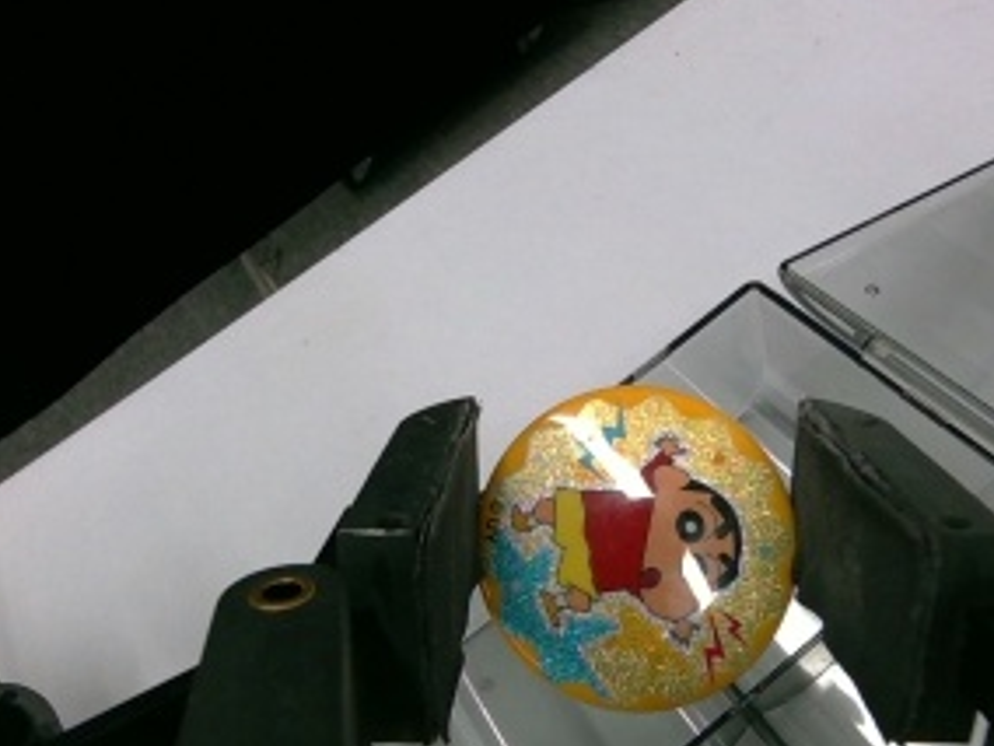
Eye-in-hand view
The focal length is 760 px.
The true width of the round badge at column 638, row 541 is 4 centimetres.
The picture puts the round badge at column 638, row 541 at a depth of 9 centimetres.
